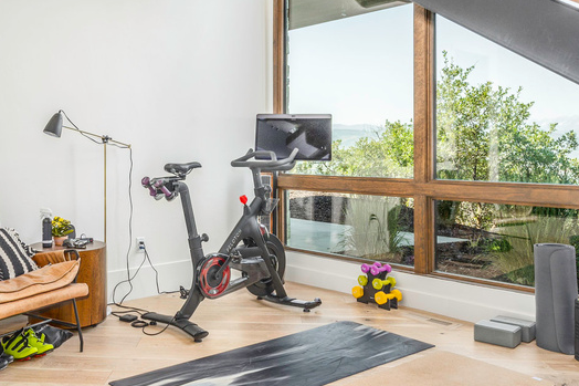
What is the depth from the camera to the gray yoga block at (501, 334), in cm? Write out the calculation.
Opposite edges: (473, 331), (521, 338)
Physical span across the line of sight ≈ 26.9 cm
Span in pixels = √((521 - 473)² + (338 - 331)²) = 49 px
Focal length ≈ 590 px
Depth = focal length × physical span / span in pixels = 590 × 26.9 / 49 = 323.9 cm
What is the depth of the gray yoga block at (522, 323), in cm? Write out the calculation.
Opposite edges: (490, 319), (536, 330)
Physical span across the line of sight ≈ 26.6 cm
Span in pixels = √((536 - 490)² + (330 - 319)²) = 47 px
Depth = focal length × physical span / span in pixels = 590 × 26.6 / 47 = 333.9 cm
